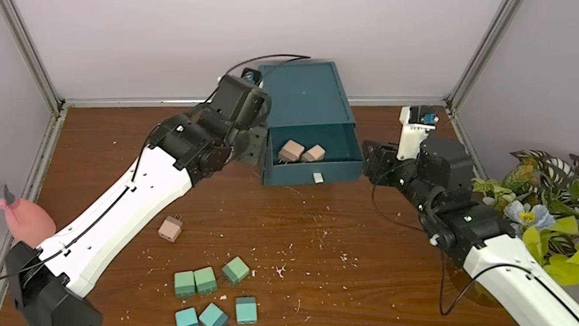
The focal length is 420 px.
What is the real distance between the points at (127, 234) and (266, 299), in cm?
48.9
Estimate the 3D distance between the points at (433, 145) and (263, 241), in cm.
47.7
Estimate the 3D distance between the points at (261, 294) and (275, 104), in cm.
40.5
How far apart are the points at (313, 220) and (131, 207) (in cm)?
61.3
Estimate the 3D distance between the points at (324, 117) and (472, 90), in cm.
58.1
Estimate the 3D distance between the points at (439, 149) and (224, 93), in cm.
31.0
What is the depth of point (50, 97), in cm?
123.2
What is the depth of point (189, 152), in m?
0.51
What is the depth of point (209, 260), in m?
0.93
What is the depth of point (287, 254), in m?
0.94
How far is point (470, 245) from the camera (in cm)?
52.6
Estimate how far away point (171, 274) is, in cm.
89.9
